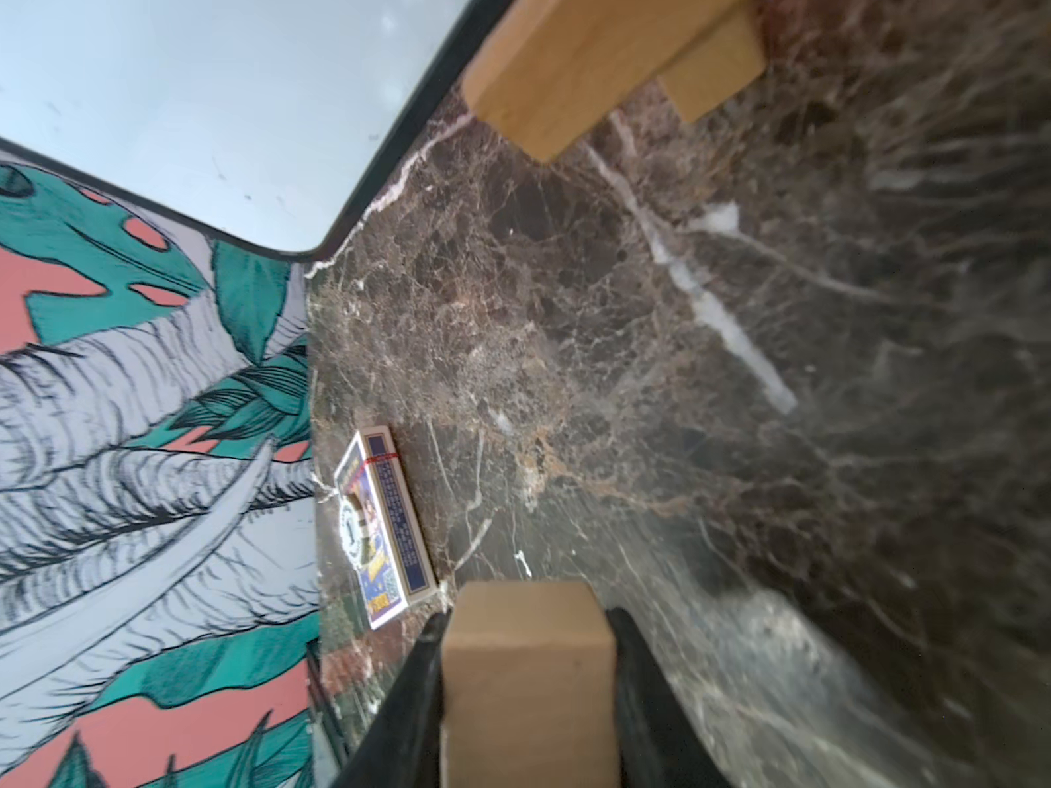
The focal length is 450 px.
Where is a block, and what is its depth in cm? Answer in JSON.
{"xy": [527, 648], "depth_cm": 7.2}
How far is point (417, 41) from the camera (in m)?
0.084
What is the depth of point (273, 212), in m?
0.137
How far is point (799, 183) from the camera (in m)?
0.088
